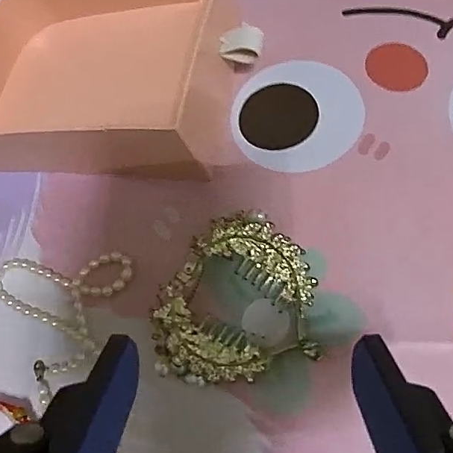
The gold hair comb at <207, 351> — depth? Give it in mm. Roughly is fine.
189 millimetres.
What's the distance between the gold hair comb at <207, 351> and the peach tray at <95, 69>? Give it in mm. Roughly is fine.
190 millimetres.
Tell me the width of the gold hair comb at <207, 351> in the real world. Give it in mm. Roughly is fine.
69 millimetres.
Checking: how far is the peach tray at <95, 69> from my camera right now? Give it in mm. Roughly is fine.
268 millimetres.
